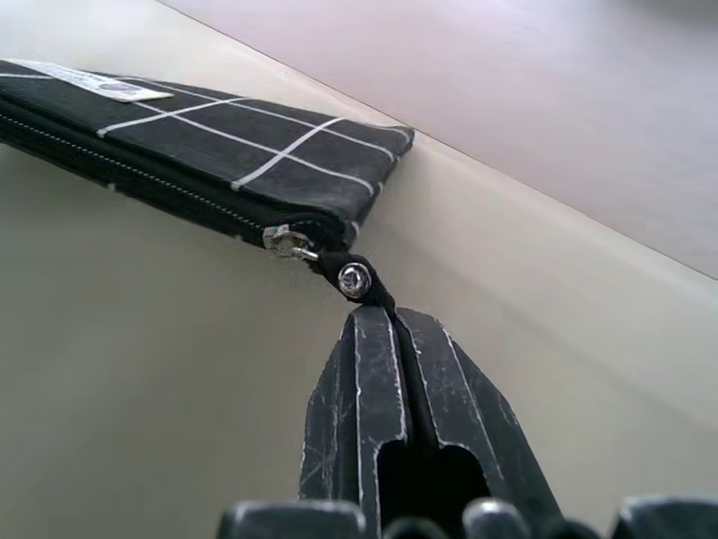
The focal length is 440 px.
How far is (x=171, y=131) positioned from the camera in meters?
0.121

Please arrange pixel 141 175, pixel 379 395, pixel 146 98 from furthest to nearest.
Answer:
pixel 146 98 > pixel 141 175 > pixel 379 395

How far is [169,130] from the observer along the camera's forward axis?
0.398 ft

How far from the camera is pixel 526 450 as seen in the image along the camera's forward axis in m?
0.060

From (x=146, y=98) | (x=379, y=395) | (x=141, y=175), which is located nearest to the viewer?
(x=379, y=395)

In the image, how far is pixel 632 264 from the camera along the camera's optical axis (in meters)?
0.175

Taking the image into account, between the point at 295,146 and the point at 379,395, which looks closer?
the point at 379,395

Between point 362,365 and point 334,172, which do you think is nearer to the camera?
point 362,365

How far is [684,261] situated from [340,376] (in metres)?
0.172

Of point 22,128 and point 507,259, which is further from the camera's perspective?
point 507,259

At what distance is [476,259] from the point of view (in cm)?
17.7

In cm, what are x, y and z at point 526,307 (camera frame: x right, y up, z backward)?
(6.5, -1.4, -16.6)

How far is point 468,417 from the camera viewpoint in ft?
0.200

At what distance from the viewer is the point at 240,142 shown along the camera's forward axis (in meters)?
0.129

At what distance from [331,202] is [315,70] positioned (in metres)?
0.160

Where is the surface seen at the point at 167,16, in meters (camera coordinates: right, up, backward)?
(-0.113, 0.153, -0.265)

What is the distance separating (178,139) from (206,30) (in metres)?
0.180

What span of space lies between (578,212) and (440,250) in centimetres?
6.4

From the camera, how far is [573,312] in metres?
0.165

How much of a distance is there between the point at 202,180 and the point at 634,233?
6.72 inches

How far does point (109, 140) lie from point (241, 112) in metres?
0.053

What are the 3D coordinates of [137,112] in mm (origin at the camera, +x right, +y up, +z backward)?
(-66, 47, -133)

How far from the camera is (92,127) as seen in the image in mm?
119
